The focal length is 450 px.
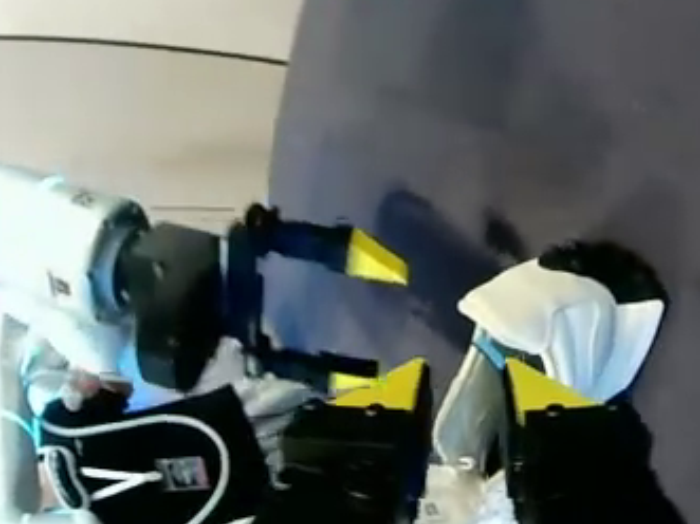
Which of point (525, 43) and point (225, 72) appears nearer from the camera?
point (525, 43)

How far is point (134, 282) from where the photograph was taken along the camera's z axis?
246 millimetres

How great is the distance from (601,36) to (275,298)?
0.748 meters

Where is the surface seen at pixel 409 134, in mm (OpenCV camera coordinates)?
(60, -134, 450)

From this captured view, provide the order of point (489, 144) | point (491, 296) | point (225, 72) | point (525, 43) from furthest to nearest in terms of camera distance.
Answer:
point (225, 72), point (489, 144), point (525, 43), point (491, 296)

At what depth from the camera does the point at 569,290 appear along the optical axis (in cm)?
20.8

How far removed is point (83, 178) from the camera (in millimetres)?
1553

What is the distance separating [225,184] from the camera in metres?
1.846

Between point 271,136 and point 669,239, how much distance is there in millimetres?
1647

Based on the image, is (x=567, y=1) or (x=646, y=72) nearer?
(x=646, y=72)

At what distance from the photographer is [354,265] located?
26.2 cm

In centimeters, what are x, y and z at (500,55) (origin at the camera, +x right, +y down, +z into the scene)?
(12.1, -17.3, 32.8)

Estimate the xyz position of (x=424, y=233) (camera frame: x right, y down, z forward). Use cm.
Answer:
(7.4, -2.8, 43.9)

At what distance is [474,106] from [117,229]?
305mm

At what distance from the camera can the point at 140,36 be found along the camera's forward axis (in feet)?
4.010

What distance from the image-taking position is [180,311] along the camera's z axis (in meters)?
0.224

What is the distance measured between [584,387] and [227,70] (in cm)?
151.3

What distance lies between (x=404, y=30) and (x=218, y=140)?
1.338 m

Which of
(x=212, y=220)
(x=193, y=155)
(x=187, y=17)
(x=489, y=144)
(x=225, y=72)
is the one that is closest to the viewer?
(x=489, y=144)

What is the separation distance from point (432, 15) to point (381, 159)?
0.172m

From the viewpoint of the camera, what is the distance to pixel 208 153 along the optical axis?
1.671 m

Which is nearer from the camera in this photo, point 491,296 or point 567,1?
point 491,296

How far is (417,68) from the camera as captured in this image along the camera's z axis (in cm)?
43.1
